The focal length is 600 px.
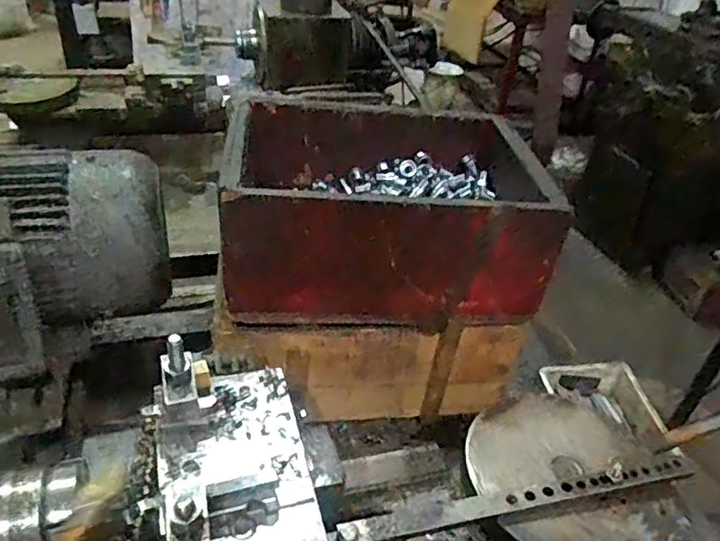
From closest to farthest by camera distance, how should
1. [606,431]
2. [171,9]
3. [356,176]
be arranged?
[606,431], [356,176], [171,9]

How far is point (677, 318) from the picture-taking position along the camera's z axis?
222.9 centimetres

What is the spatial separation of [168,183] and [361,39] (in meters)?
0.50

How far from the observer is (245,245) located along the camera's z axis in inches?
23.04

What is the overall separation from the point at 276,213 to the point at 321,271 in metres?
0.08

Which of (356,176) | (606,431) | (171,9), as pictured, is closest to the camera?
(606,431)

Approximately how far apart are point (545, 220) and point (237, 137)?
1.089 ft

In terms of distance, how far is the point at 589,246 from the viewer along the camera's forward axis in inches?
91.79

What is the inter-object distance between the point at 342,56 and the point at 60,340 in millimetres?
836

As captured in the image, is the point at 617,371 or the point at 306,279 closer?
the point at 306,279

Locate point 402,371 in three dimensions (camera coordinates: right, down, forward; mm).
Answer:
(51, 122, 724)

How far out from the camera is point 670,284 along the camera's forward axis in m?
2.36

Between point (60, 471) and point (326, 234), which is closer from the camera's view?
point (60, 471)

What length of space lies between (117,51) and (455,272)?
248.4 cm

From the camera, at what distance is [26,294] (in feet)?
1.88

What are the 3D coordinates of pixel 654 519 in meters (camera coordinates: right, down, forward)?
(0.263, 0.222, 0.538)

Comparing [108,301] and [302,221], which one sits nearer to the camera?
[302,221]

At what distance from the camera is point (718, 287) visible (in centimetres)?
212.4

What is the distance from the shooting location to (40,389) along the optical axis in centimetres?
64.0

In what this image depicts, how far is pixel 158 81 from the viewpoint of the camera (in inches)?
45.66

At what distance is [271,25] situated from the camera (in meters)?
1.19

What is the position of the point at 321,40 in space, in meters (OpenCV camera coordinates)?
(-0.077, -0.466, 1.219)

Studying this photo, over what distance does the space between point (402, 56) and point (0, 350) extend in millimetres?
1124
